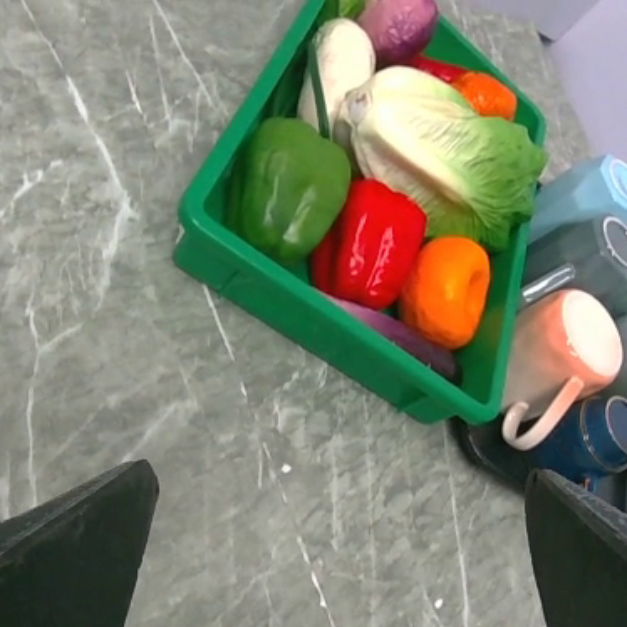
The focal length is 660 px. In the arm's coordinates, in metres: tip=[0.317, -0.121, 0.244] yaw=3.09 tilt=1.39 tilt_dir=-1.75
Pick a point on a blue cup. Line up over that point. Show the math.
Blue cup: pixel (587, 448)
Spot straight below the gripper: (88, 612)
Error right in the image ≈ 0.327 m
Error up in the image ≈ 0.146 m
Image right, in the arm's axes = (cos(yaw), sin(yaw)) = (cos(3.09), sin(3.09)) = (-0.999, 0.052)
Image up, in the arm's axes = (-sin(yaw), cos(yaw)) = (-0.052, -0.999)
Move = error right * image right + error up * image up = 0.327 * (-0.999, 0.052) + 0.146 * (-0.052, -0.999) = (-0.334, -0.129) m
New position = tip + move = (0.317, -0.121) + (-0.334, -0.129) = (-0.017, -0.250) m
Length of the move = sqrt((-0.334)^2 + (-0.129)^2) = 0.358 m
Lined up before the move (within 0.02 m)? 0.358 >= 0.02, so no
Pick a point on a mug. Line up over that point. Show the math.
Mug: pixel (569, 347)
Spot straight below the gripper: (88, 612)
Error right in the image ≈ 0.283 m
Error up in the image ≈ 0.206 m
Image right, in the arm's axes = (cos(yaw), sin(yaw)) = (cos(3.09), sin(3.09)) = (-0.999, 0.052)
Image up, in the arm's axes = (-sin(yaw), cos(yaw)) = (-0.052, -0.999)
Move = error right * image right + error up * image up = 0.283 * (-0.999, 0.052) + 0.206 * (-0.052, -0.999) = (-0.293, -0.191) m
New position = tip + move = (0.317, -0.121) + (-0.293, -0.191) = (0.024, -0.312) m
Length of the move = sqrt((-0.293)^2 + (-0.191)^2) = 0.350 m
Lined up before the move (within 0.02 m)? 0.350 >= 0.02, so no
